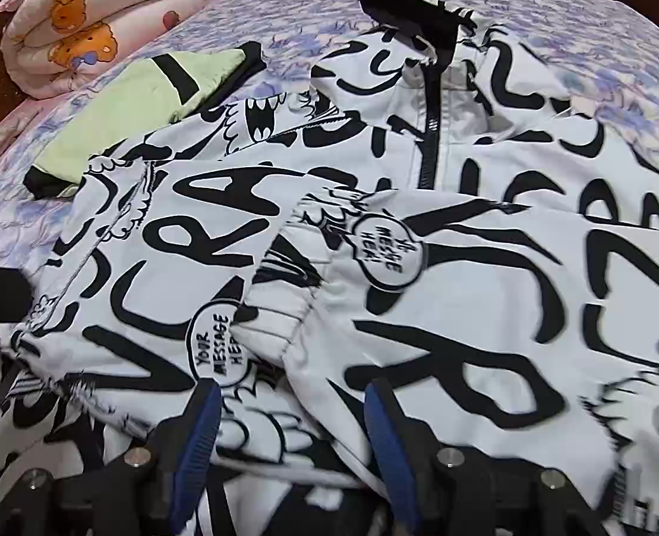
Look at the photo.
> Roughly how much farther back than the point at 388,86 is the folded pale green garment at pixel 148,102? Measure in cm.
8.5 cm
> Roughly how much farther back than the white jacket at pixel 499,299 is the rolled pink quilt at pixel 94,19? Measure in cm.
51.2 cm
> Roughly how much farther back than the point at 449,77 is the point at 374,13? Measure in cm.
11.6 cm
